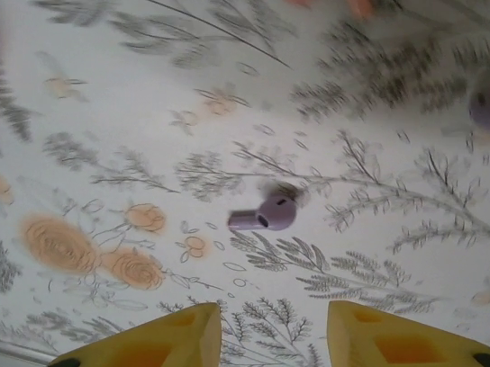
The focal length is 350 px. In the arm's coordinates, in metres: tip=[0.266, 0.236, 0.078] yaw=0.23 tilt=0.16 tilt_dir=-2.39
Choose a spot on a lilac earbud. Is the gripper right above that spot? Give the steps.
Lilac earbud: pixel (267, 213)
Going straight down, the gripper lands at: (290, 203)
Error right in the image: about -0.009 m
Error up in the image: about -0.002 m
Image right, in the arm's axes = (cos(yaw), sin(yaw)) = (cos(0.23), sin(0.23)) = (0.974, 0.228)
Image up, in the arm's axes = (-sin(yaw), cos(yaw)) = (-0.228, 0.974)
Move = error right * image right + error up * image up = -0.009 * (0.974, 0.228) + (-0.002) * (-0.228, 0.974) = (-0.008, -0.004) m
New position = tip + move = (0.266, 0.236) + (-0.008, -0.004) = (0.258, 0.232) m
Distance to move = sqrt((-0.008)^2 + (-0.004)^2) = 0.009 m
Lined up (within 0.02 m)? 0.009 < 0.02, so yes
